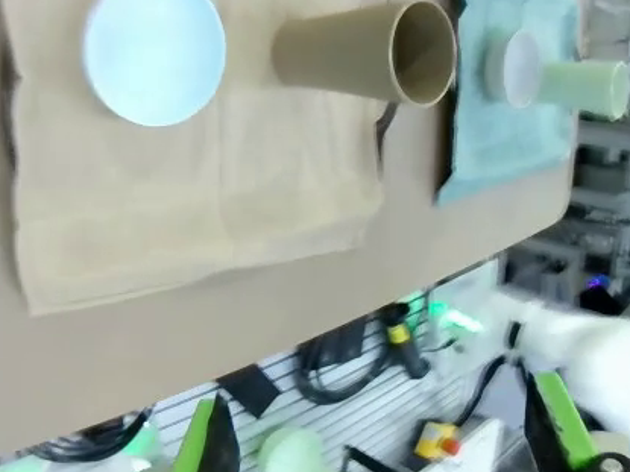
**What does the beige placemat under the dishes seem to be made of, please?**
Woven fabric

**I'm curious how wide the tan-brown cup located at (365, 55) is. Answer in meters. Reply in plain English.**
roughly 0.071 m

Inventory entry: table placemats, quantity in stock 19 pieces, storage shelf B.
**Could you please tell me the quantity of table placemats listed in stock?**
The listed quantity of table placemats in stock is 19 pieces.

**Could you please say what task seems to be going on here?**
A robot or hand-held gripper seems to be setting or clearing dishes on a table.

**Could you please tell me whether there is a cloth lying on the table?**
Yes, there is a cloth lying on the table.

